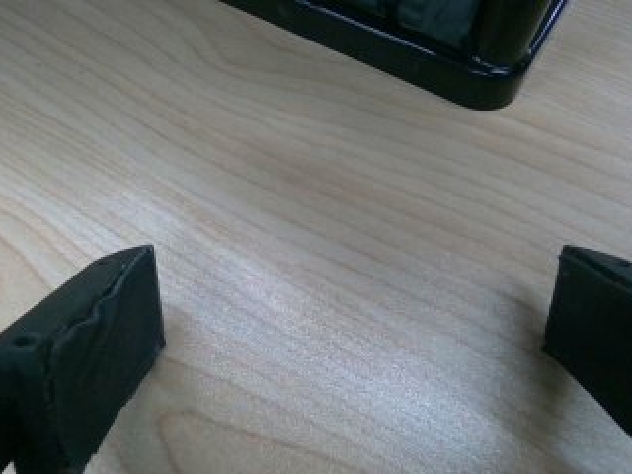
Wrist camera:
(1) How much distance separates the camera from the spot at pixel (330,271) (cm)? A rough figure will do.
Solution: 10 cm
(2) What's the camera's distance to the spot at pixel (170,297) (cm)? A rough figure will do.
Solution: 10 cm
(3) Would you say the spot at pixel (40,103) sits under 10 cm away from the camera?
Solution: no
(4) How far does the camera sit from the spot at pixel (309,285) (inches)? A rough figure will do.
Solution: 4 in
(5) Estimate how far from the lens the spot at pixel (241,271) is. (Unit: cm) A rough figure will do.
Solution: 10 cm
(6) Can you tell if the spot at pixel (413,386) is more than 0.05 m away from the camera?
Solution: yes
